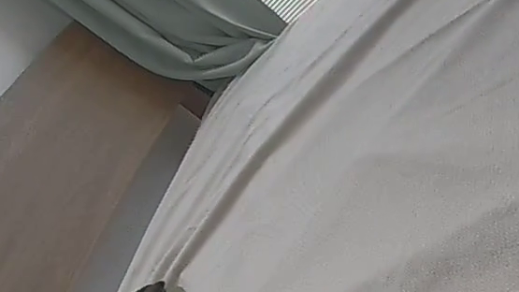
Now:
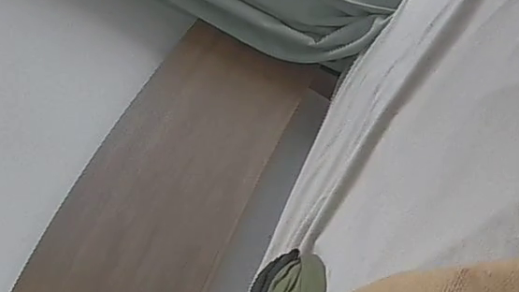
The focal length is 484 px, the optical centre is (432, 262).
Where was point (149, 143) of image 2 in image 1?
[9, 149]
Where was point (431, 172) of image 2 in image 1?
[304, 224]
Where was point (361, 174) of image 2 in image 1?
[231, 210]
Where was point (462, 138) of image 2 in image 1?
[336, 195]
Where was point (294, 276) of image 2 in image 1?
out of view
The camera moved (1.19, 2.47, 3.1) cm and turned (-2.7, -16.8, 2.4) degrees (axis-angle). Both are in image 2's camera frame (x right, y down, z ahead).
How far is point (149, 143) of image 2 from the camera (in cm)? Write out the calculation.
Match in image 1: (9, 149)
Lens distortion: too large to triangulate
Depth by eye ≈ 107.0 cm
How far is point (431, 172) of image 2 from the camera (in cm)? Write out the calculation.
Match in image 1: (304, 224)
Lens distortion: small
Without the rotation = (304, 224) rotated by (2.7, 16.8, -2.4) degrees = (447, 205)
Parallax in y = 205 - 172 = 33 px
Pixels from centre = 205 - 262 = -57 px
Depth = (focal length * move down - pixels from centre * move ahead) / parallax = (484 * 2.47 - (-57) * 3.1) / 33 = (1195.48 - (-176.7)) / 33 = 1372.18 / 33 = 41.6 cm
